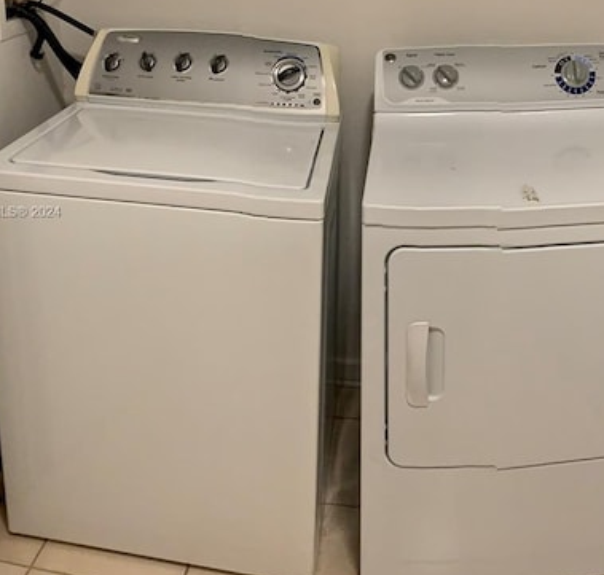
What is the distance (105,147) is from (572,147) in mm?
909

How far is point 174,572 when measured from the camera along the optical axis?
1.91 m

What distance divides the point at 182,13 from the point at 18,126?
473 mm

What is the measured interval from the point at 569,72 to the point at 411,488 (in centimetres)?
94

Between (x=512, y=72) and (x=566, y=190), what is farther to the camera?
(x=512, y=72)

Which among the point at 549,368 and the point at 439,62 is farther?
the point at 439,62

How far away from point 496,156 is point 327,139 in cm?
34

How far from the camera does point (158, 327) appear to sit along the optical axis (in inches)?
65.3

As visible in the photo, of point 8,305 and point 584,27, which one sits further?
point 584,27

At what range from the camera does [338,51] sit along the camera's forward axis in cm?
209

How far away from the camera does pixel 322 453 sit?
1883 mm

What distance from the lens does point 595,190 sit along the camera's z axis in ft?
4.92

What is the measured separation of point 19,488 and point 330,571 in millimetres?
658

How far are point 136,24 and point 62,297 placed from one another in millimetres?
841

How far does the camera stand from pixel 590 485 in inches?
67.6

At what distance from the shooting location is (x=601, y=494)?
173cm

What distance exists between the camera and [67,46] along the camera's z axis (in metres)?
2.22

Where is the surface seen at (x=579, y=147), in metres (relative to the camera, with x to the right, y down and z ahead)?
(0.55, -0.28, 1.72)

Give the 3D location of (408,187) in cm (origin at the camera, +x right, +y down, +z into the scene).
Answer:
(18, -17, 153)

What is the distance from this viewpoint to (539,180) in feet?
5.08

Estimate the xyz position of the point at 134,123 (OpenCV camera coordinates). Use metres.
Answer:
(-0.35, -0.34, 1.86)
